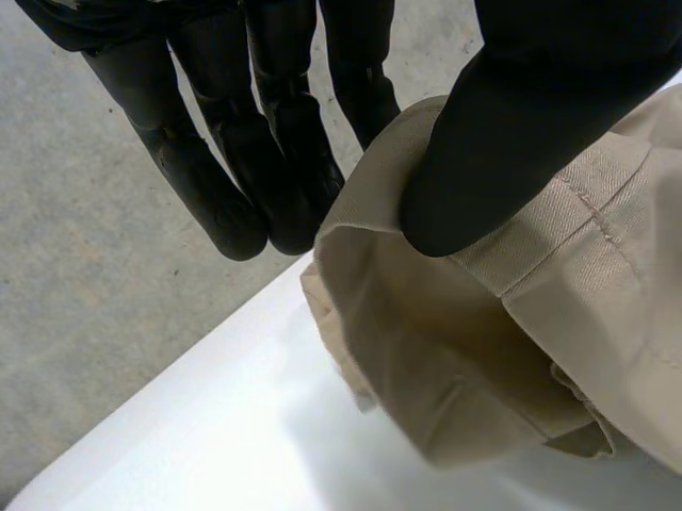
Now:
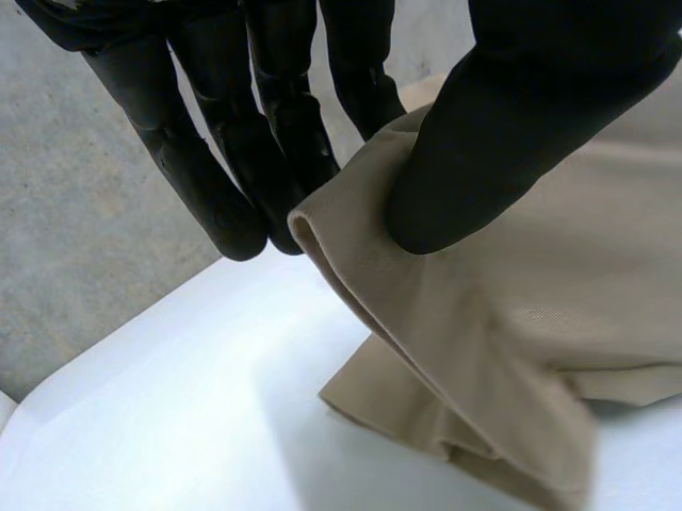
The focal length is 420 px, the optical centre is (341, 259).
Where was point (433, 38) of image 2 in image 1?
[402, 97]
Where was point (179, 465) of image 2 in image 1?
out of view
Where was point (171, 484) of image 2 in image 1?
out of view
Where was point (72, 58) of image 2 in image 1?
[50, 154]
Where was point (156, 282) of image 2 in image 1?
[144, 365]
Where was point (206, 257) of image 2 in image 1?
[194, 333]
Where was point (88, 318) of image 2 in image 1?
[76, 410]
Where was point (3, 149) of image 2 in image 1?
out of view
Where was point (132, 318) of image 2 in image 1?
[122, 405]
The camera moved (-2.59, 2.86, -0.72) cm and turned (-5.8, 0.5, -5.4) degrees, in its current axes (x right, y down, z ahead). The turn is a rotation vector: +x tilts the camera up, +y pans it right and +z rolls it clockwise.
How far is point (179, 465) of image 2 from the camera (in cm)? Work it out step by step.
Match in image 1: out of view, so can't triangulate
Depth by eye ≈ 32.1 cm
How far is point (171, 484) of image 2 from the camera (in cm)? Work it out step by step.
Match in image 1: out of view, so can't triangulate
Depth by eye ≈ 30.9 cm
